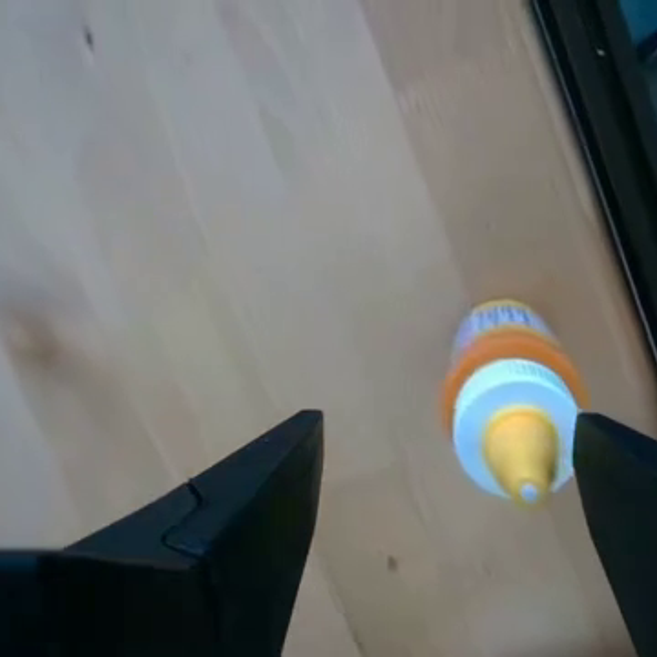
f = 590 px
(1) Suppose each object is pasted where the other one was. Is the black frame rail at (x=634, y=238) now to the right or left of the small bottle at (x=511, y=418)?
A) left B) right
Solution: A
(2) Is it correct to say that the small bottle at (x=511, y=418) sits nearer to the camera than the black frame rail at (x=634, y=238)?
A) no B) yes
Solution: B
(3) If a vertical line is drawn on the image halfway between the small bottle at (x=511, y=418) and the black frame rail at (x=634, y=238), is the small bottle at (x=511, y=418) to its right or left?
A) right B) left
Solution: B
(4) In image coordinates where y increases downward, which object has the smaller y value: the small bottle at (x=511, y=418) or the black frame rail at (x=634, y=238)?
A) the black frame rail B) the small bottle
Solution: A
